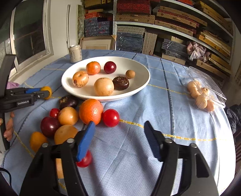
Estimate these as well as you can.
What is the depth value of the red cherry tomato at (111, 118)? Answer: The camera is 148mm from the red cherry tomato at (111, 118).
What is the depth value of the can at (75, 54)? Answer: The camera is 377mm from the can at (75, 54).
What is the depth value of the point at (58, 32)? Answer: The camera is 881mm from the point at (58, 32).
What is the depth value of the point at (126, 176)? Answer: The camera is 97mm from the point at (126, 176).
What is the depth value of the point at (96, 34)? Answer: The camera is 1261mm from the point at (96, 34).
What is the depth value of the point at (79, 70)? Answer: The camera is 298mm from the point at (79, 70).
